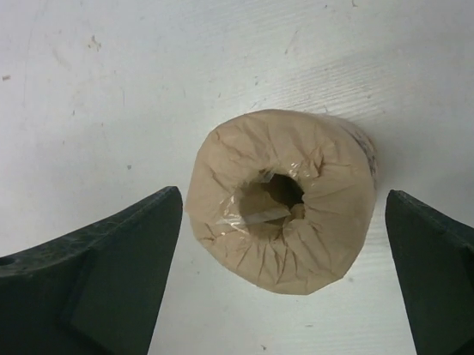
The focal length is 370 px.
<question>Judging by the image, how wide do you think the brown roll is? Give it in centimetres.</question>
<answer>10.1 cm</answer>
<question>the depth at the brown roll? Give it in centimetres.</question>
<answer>18.7 cm</answer>
